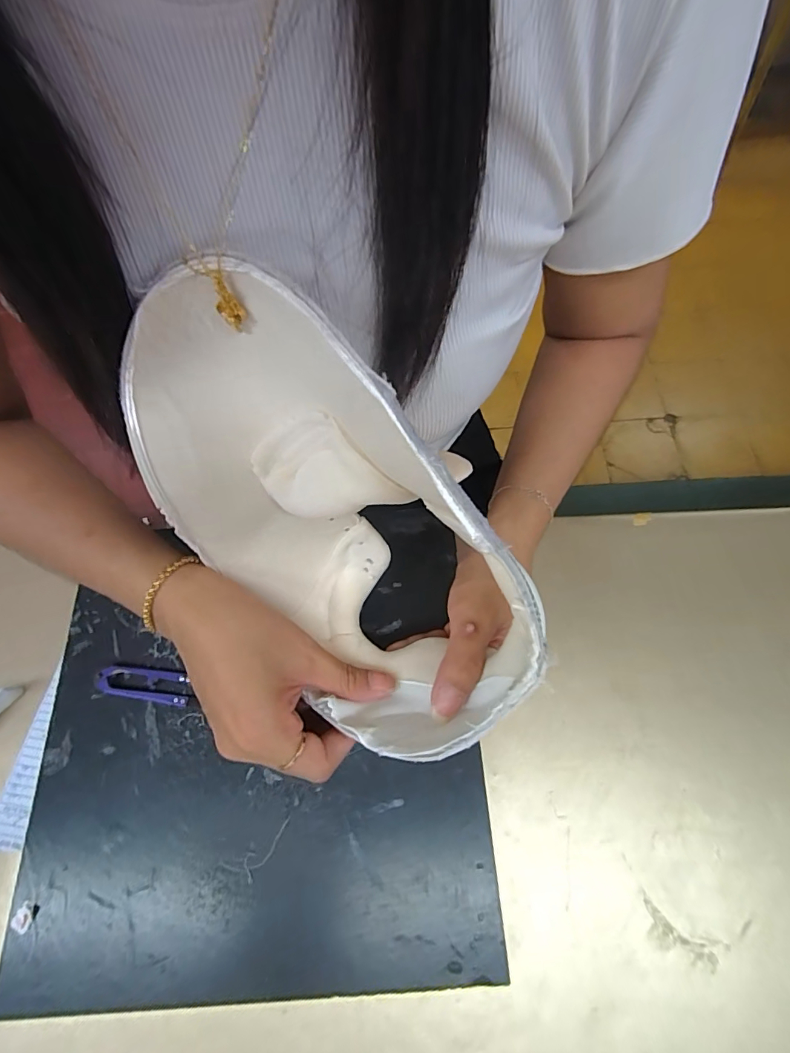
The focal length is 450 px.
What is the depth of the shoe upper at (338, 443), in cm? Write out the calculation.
Opposite edges: (157, 281), (497, 722)
Real span: about 26.9 cm
Span in pixels = sqrt((497 - 157)^2 + (722 - 281)^2) = 557 px
Distance from the camera = focal length * real span / span in pixels = 450 * 26.9 / 557 = 21.7 cm
